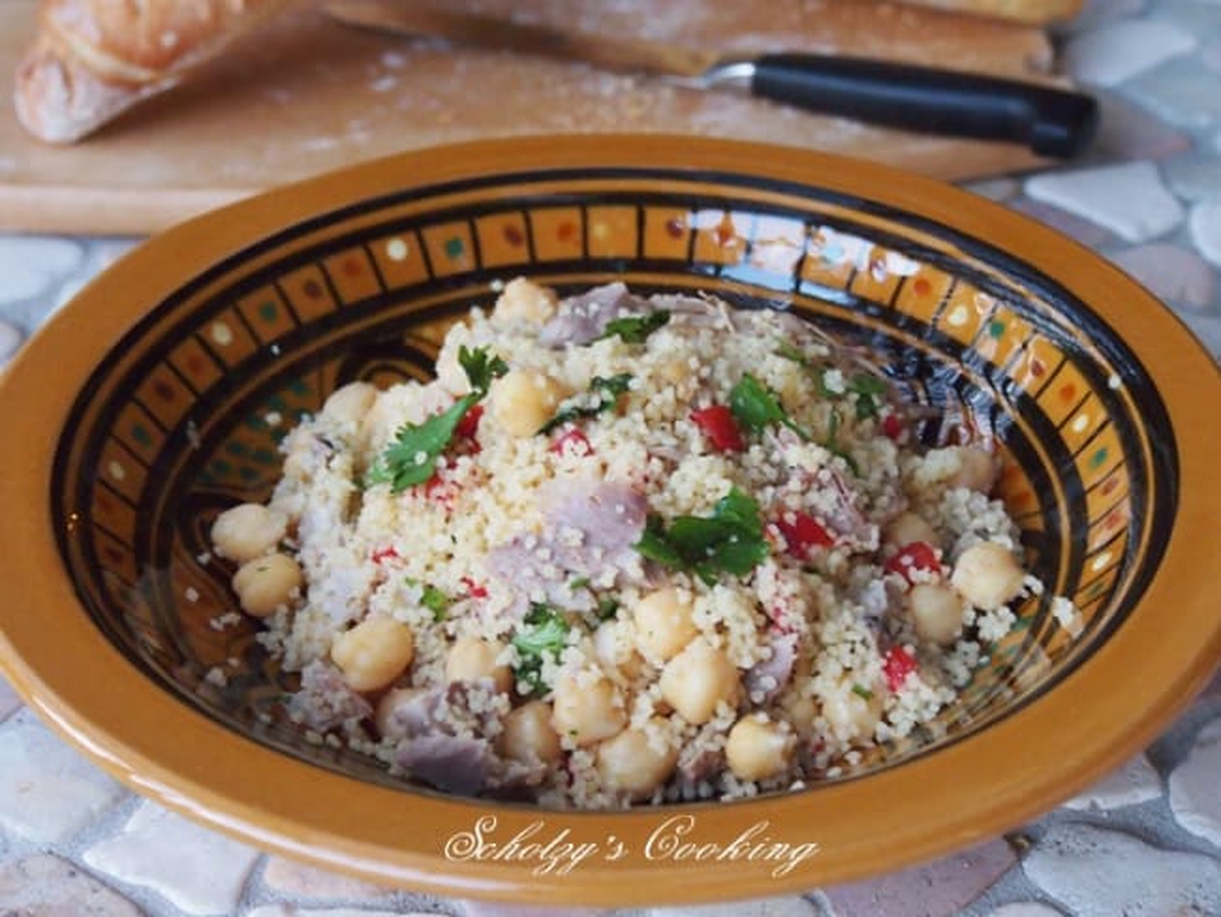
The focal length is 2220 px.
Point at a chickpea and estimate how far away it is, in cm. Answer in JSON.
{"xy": [374, 652], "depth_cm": 37.6}
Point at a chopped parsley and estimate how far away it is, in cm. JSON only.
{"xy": [434, 429], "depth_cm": 39.8}
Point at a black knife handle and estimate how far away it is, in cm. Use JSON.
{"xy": [930, 100], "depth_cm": 55.6}
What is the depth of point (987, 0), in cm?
61.4
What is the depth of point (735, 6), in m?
0.65
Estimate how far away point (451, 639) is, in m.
0.38
